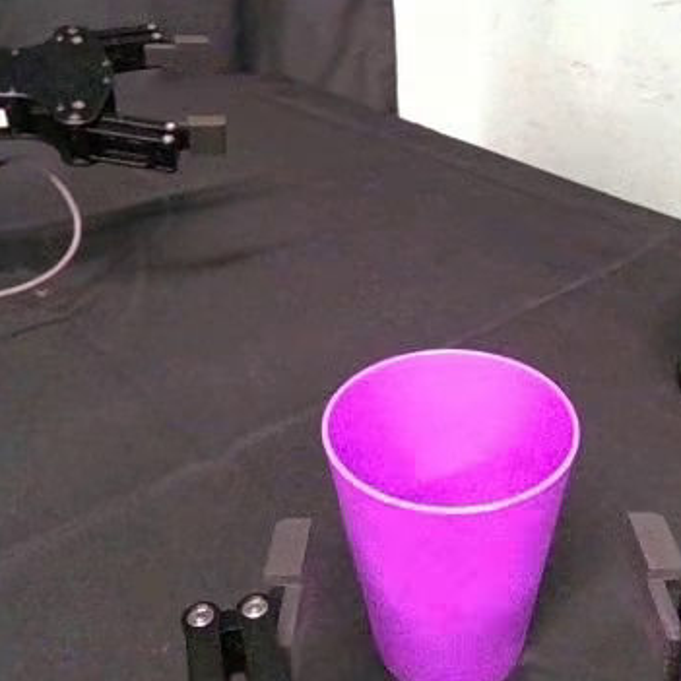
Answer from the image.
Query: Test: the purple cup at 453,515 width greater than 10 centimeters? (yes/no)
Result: no
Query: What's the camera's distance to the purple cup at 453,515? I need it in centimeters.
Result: 16.1 centimeters
